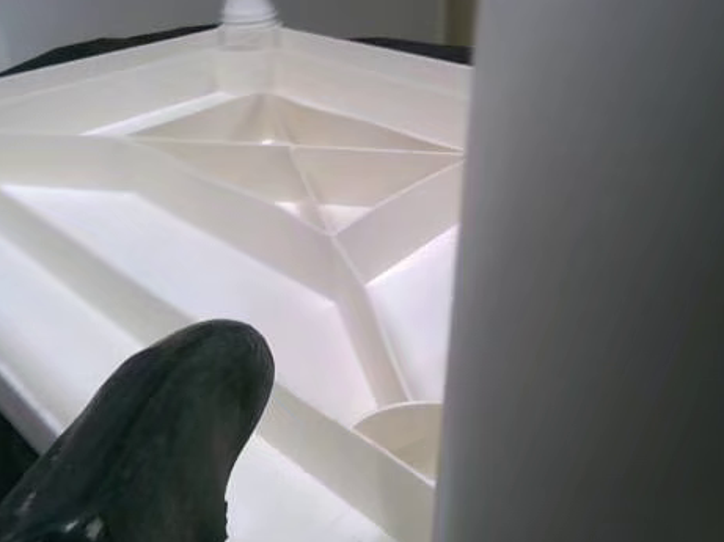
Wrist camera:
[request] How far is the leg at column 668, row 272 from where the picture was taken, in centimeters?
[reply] around 6.3 cm
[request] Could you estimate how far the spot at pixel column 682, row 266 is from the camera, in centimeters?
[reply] around 6.2 cm
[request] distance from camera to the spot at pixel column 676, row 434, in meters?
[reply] around 0.068 m
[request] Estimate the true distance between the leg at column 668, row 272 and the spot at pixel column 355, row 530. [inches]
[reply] around 4.0 in
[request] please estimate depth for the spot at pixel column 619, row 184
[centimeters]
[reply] around 6.5 cm
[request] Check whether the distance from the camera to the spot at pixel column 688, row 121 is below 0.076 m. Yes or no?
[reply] yes
